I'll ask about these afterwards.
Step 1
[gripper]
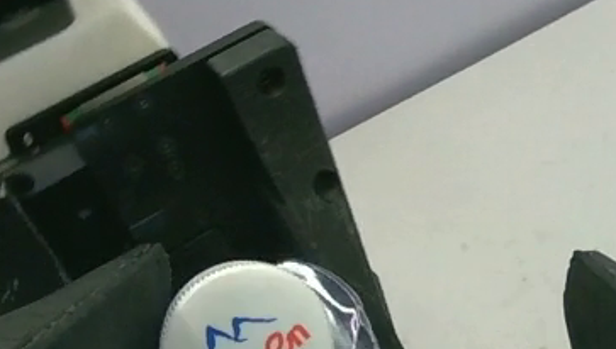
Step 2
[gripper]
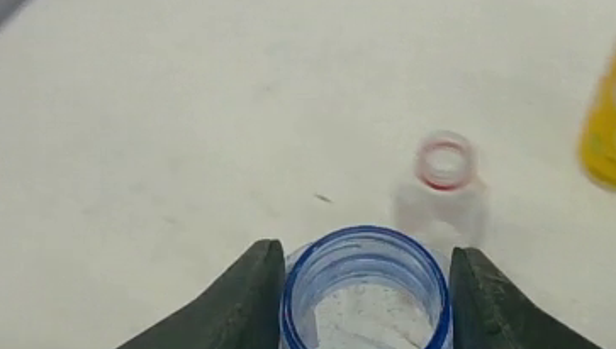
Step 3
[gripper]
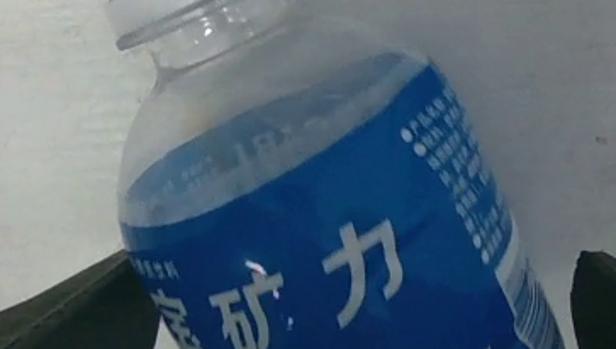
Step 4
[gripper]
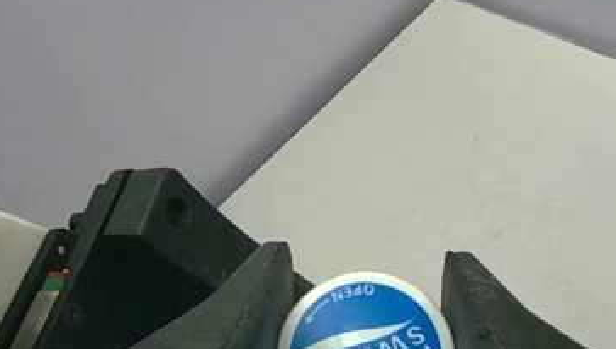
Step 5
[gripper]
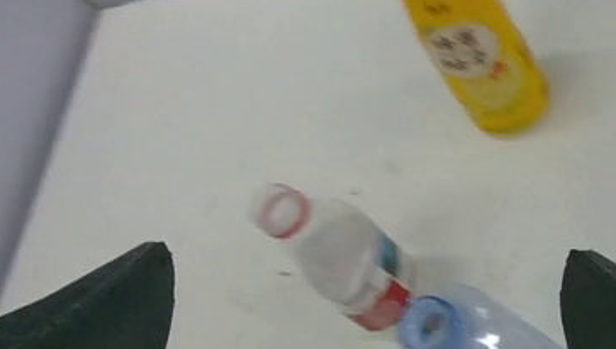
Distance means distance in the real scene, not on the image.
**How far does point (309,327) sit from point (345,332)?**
1.4 in.

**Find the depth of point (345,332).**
22.8 in.

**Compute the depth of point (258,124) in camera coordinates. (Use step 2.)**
25.3 in.

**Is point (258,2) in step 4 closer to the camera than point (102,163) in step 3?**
No.

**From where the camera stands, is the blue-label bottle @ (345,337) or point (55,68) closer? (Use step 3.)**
The blue-label bottle @ (345,337).

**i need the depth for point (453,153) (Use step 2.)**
16.1 in.

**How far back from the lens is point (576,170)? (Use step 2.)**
22.3 in.

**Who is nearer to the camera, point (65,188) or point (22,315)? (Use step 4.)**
Point (22,315).

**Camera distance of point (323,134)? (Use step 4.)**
35.3 in.

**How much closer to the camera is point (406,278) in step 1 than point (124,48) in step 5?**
7.1 in.

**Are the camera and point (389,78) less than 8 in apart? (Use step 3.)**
Yes.

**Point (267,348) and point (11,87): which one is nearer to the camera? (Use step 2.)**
Point (267,348).

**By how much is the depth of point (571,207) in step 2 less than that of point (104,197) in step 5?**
10.8 in.

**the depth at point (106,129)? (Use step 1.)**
7.6 in.

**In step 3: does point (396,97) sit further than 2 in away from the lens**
Yes.

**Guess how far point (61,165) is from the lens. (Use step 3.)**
6.6 in.

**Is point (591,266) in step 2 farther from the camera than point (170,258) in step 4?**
Yes.

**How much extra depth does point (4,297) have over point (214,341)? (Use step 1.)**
1.7 in.

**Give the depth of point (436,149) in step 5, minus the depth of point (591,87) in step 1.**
-9.7 in.

